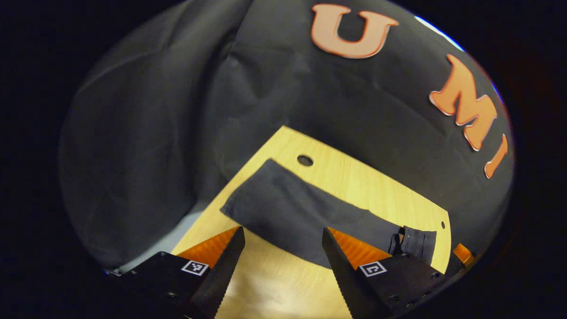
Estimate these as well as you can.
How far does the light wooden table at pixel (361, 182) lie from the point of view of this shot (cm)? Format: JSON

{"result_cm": 47.6}

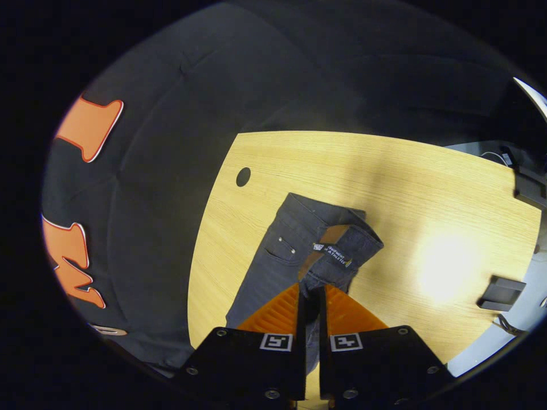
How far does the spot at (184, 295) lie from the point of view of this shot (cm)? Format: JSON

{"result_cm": 54.1}

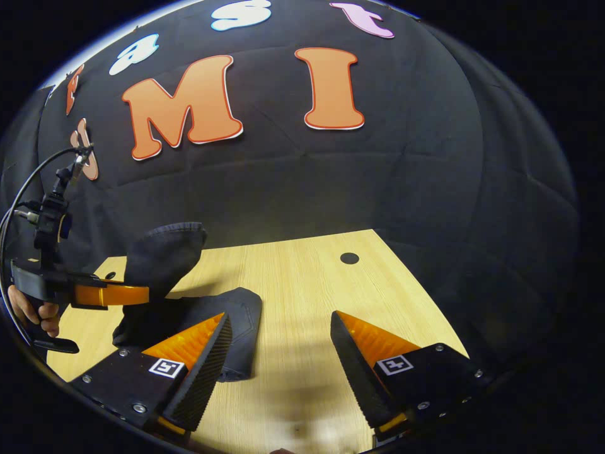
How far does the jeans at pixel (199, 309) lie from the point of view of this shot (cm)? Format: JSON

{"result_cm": 34.5}

